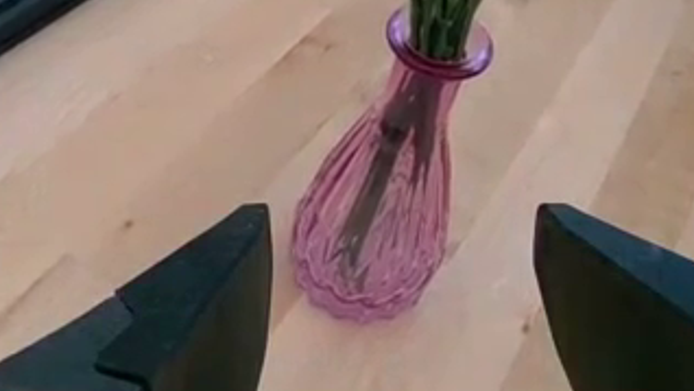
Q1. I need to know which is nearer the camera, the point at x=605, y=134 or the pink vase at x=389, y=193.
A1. pink vase at x=389, y=193

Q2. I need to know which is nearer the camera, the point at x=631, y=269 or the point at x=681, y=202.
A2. point at x=631, y=269

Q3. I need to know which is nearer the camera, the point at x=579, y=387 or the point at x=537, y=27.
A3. point at x=579, y=387

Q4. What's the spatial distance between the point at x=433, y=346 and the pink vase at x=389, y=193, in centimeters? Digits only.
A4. 8.9

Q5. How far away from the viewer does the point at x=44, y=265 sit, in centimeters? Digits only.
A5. 32.1

